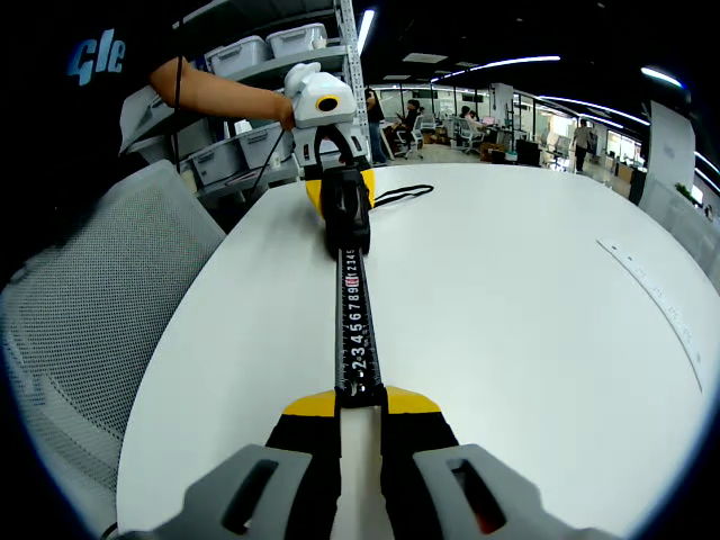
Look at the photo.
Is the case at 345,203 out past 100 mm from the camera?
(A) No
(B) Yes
B
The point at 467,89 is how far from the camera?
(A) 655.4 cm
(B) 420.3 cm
B
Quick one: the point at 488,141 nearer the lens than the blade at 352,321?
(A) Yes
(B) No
B
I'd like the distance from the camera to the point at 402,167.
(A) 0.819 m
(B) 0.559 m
B
